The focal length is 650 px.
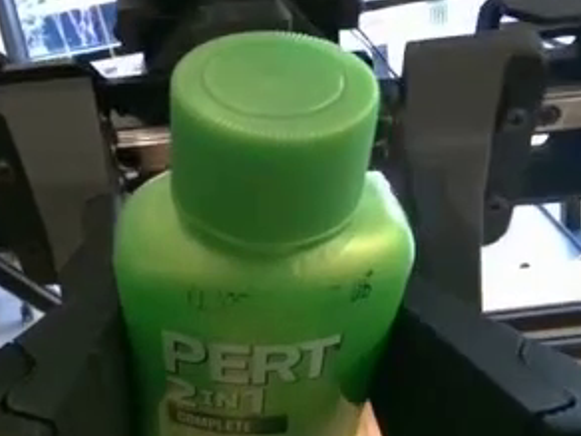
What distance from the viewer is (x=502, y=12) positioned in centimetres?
14.9

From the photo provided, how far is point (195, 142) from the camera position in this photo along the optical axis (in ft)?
0.22

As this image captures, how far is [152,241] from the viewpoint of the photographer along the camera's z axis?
0.07 metres

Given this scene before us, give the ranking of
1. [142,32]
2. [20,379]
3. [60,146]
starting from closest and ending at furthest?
[20,379] → [60,146] → [142,32]

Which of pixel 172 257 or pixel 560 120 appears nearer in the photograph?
pixel 172 257

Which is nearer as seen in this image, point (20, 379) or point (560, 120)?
point (20, 379)

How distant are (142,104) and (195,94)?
93mm

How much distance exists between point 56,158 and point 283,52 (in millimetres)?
78

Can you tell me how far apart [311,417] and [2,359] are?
0.04 metres

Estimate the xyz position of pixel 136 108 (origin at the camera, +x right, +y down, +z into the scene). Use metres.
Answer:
(-0.038, -0.027, 0.155)

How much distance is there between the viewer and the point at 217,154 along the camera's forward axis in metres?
0.07

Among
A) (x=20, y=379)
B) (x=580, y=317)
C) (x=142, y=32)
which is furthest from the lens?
(x=580, y=317)

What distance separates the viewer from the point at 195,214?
0.07 metres

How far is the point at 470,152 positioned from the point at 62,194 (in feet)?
0.28

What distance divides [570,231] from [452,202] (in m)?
2.74

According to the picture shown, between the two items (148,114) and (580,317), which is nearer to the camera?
(148,114)

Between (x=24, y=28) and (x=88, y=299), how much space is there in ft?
12.65

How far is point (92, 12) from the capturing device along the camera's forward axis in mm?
3502

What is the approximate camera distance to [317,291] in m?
0.07

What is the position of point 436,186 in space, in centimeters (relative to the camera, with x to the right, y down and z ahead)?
(2.8, -0.7, 13.3)

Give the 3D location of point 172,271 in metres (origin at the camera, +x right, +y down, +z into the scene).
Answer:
(-0.014, 0.006, 0.073)

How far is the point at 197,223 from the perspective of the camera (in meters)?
0.07

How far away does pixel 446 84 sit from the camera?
13.7cm
